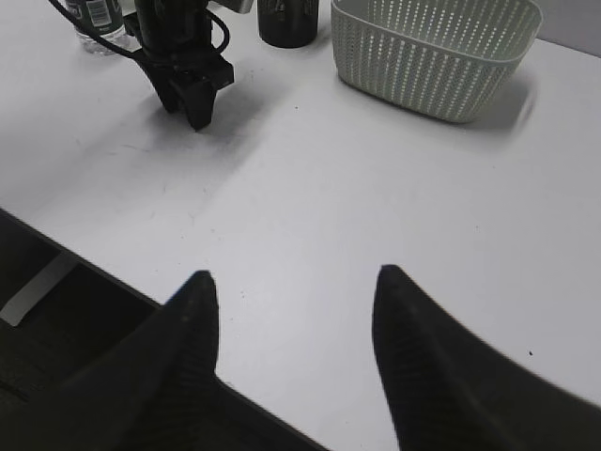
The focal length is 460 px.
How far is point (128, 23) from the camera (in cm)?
44.0
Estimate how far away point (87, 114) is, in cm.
49.5
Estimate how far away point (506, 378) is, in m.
0.072
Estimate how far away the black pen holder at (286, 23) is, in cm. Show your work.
Physical span ≈ 7.4 cm
Edges: (258, 24), (317, 24)
Span in pixels = 317 − 258 = 59 px
Distance from the camera = focal length × physical span / span in pixels = 460 × 7.4 / 59 = 57.7 cm
